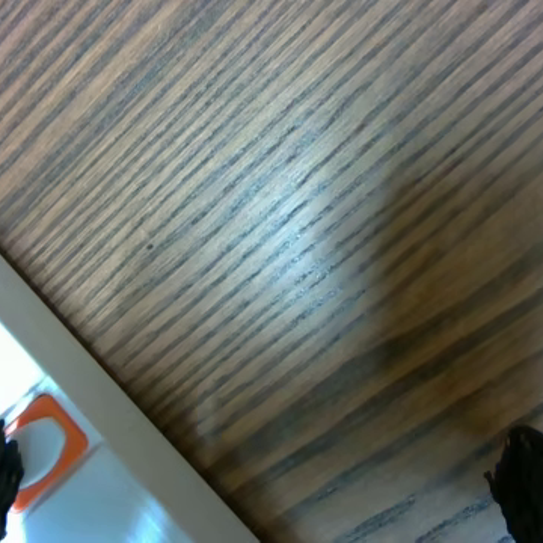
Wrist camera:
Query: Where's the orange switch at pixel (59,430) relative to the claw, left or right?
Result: From what I can see, left.
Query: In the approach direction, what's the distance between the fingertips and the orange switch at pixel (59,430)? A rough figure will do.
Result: Still 1 cm.
